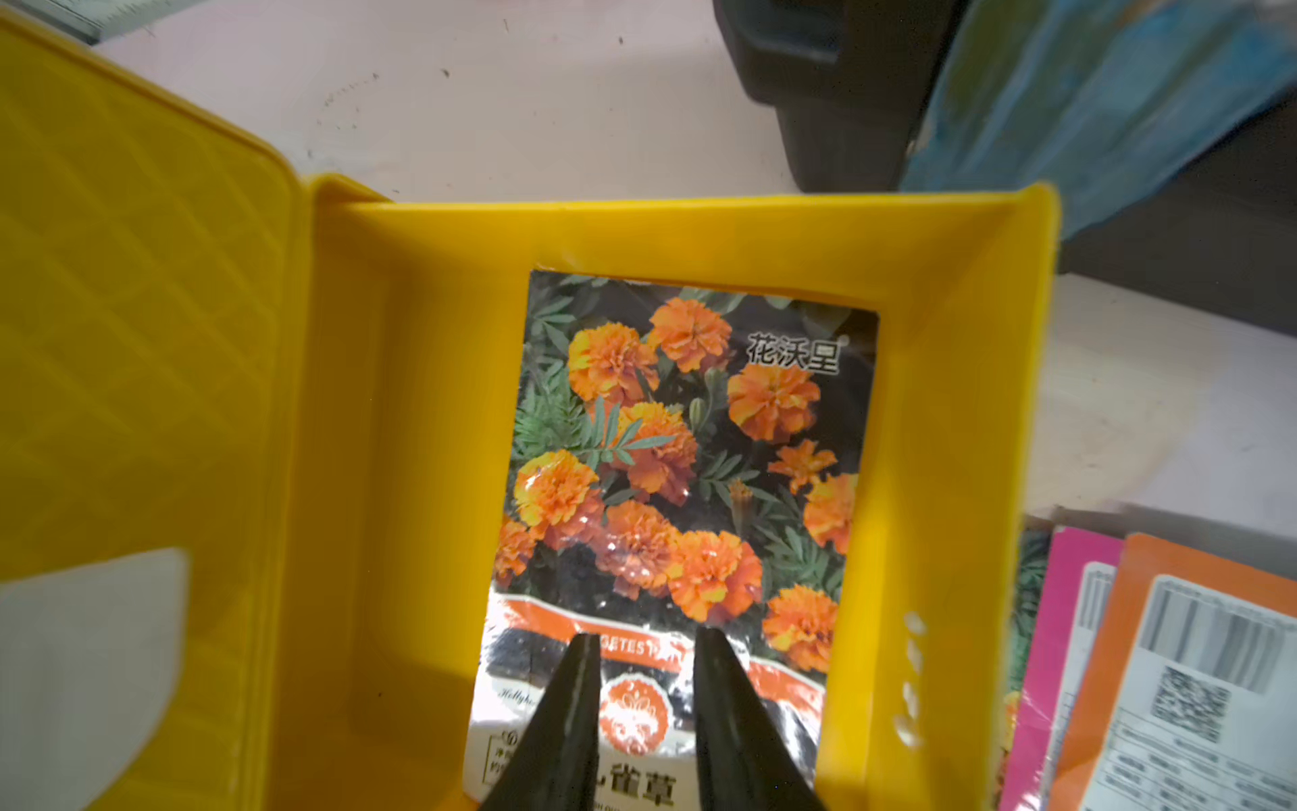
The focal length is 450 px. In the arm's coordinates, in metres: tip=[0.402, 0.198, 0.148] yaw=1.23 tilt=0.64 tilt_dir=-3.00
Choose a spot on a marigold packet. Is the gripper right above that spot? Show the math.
Marigold packet: pixel (696, 398)
Spot straight below the gripper: (696, 589)
Error right in the image ≈ 0.002 m
Error up in the image ≈ 0.055 m
Image right, in the arm's axes = (cos(yaw), sin(yaw)) = (cos(1.23), sin(1.23)) = (0.334, 0.942)
Image up, in the arm's axes = (-sin(yaw), cos(yaw)) = (-0.942, 0.334)
Move = error right × image right + error up × image up = 0.002 × (0.334, 0.942) + 0.055 × (-0.942, 0.334) = (-0.051, 0.020) m
Goal = tip + move = (0.402, 0.198) + (-0.051, 0.020) = (0.351, 0.218) m
Distance to move = √((-0.051)² + 0.020²) = 0.055 m
Lined up (within 0.02 m)? 0.055 ≥ 0.02, so no
